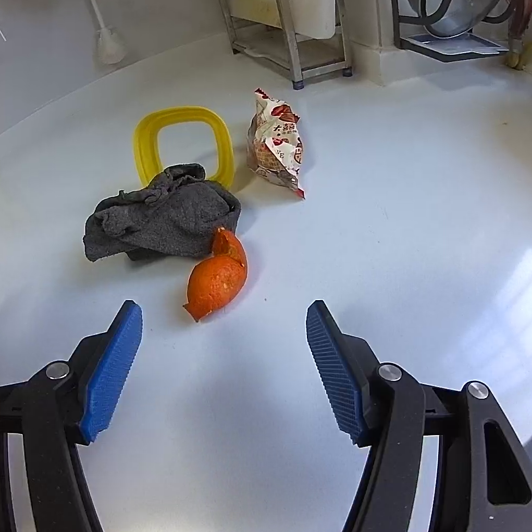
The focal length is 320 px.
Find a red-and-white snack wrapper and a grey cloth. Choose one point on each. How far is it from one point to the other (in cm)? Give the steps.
Red-and-white snack wrapper: at (275, 145), depth ~ 21.0 cm
Grey cloth: at (174, 215), depth ~ 18.6 cm
Offset across the image ~ 8.1 cm
Depth offset = 21.0 - 18.6 = 2.4 cm
Total distance = sqrt(offset across the image**2 + depth offset**2) = sqrt(8.1**2 + 2.4**2) = 8.4 cm
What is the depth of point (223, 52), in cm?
47.7
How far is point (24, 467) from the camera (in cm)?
12.4
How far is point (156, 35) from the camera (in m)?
0.434
